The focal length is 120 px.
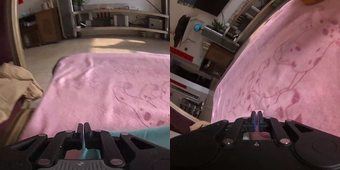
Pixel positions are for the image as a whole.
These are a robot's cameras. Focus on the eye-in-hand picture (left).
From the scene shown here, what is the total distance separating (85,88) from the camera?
284 millimetres

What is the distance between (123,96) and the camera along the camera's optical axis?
0.816 feet

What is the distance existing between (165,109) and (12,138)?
292mm

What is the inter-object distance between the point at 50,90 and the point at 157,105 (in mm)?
241

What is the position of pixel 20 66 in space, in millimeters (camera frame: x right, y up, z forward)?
(-153, 48, 266)

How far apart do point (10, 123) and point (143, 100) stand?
0.27 metres

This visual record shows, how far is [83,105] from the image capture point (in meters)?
0.24

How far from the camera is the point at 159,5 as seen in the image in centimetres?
168.8

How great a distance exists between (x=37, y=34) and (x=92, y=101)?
218.8cm

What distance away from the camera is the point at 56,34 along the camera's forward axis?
1.98 metres

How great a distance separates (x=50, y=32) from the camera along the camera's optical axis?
195.3 cm

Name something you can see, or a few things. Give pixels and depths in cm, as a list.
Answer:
- teal shirt (155, 138): 15.2 cm
- pink blanket (122, 85): 28.0 cm
- beige garment (10, 85): 19.1 cm

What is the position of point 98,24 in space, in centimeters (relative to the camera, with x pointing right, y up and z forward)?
(23.8, 108.2, 202.5)

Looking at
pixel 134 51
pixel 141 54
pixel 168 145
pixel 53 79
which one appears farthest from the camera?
pixel 134 51

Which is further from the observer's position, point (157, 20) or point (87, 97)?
point (157, 20)

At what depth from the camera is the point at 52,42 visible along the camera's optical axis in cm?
206.7

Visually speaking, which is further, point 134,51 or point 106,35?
point 106,35

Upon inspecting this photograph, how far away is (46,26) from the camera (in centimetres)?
189.6
